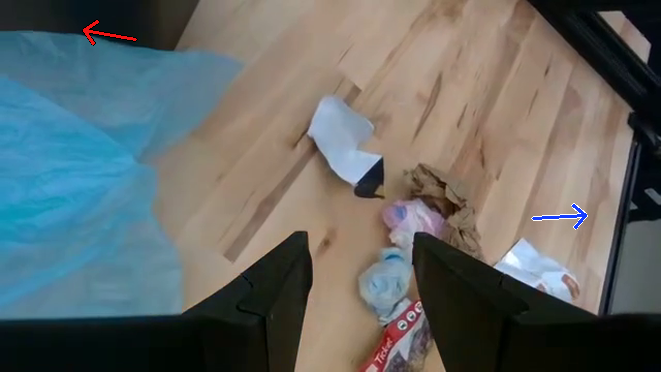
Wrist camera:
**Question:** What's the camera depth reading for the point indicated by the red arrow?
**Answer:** Approximately 6.6 inches

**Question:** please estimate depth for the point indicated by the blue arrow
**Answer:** Approximately 16.1 inches

